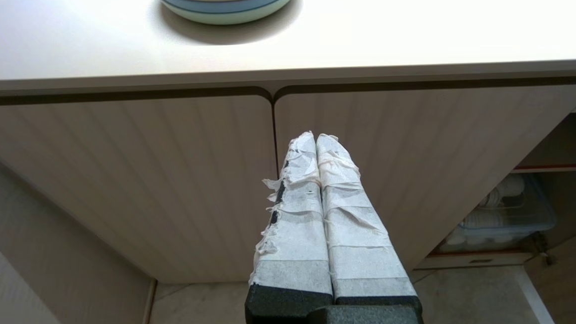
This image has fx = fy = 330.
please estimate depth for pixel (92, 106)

40.9 centimetres.

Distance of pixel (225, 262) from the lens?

92.2 centimetres.

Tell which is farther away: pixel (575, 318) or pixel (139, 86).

Pixel (575, 318).

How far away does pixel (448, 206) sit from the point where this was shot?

67.8 centimetres.

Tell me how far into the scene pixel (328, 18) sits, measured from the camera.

43.1 centimetres.

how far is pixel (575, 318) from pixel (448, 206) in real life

64.5 centimetres.

